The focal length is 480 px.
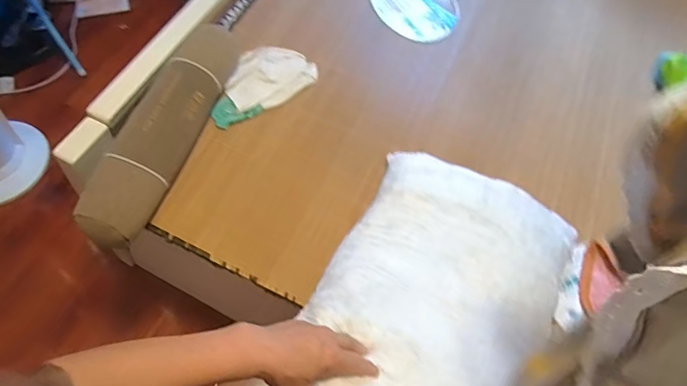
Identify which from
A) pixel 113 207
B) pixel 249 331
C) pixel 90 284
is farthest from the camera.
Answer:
pixel 90 284

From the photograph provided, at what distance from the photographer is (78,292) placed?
1.17m

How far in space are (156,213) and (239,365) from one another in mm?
434

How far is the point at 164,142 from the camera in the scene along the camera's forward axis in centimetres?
81.7

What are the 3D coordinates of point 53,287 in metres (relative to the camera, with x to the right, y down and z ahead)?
(-0.756, 0.248, 1.150)

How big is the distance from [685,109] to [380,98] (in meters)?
0.68

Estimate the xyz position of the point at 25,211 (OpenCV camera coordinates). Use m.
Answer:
(-0.877, 0.052, 1.203)

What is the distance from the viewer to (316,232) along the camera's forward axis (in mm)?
832

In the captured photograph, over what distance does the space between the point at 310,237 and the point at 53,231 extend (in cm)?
81.8

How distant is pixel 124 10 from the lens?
1544 mm

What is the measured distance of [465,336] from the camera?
0.65 meters

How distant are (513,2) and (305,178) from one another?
2.307 feet

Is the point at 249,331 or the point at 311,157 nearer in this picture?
the point at 249,331

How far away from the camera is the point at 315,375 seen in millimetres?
494

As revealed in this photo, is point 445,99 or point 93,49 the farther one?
point 93,49

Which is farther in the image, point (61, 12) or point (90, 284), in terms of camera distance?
point (61, 12)

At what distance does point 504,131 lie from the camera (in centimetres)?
104.0

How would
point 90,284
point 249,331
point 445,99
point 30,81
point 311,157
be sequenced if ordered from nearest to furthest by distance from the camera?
point 249,331 < point 311,157 < point 445,99 < point 90,284 < point 30,81

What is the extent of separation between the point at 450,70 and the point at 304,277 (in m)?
0.58

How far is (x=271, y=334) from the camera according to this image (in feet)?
1.62

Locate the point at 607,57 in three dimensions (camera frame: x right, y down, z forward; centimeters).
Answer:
(57.2, -30.1, 116.6)

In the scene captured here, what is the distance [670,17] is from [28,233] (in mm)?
1692

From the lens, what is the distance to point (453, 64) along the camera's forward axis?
1.09 m
